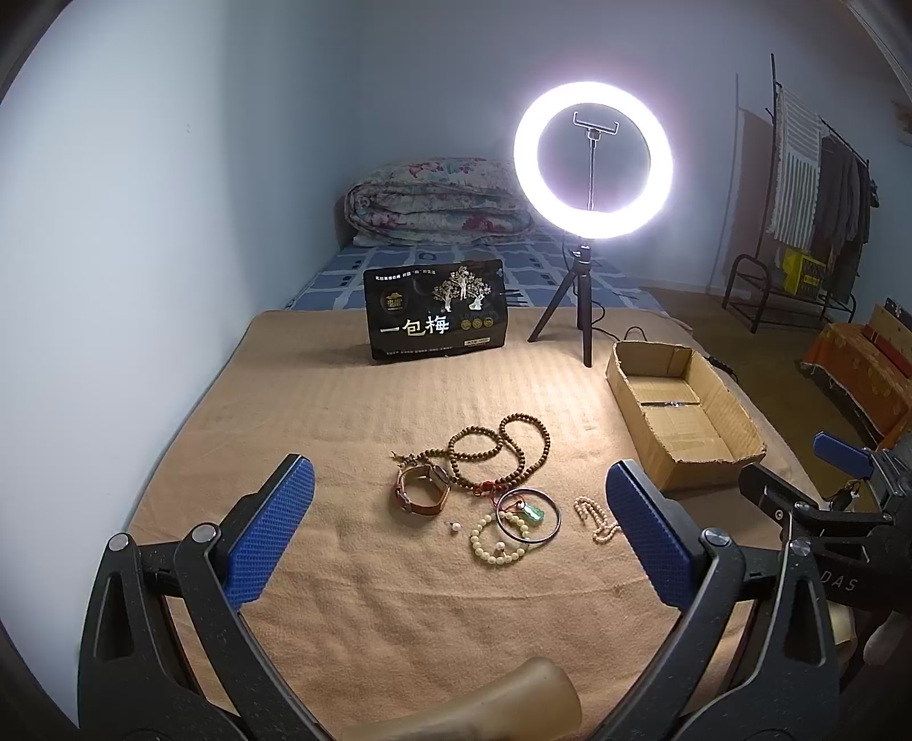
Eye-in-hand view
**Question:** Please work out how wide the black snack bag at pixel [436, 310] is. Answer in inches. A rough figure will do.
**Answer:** about 6 in

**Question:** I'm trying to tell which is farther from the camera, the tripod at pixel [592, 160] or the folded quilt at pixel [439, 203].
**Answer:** the folded quilt

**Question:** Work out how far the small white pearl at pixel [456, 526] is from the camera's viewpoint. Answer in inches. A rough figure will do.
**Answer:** about 13 in

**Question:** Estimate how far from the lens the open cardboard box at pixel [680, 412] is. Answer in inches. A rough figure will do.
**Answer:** about 18 in

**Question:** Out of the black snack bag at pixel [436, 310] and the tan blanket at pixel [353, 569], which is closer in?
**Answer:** the tan blanket

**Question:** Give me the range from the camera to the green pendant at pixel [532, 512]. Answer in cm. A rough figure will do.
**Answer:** about 34 cm

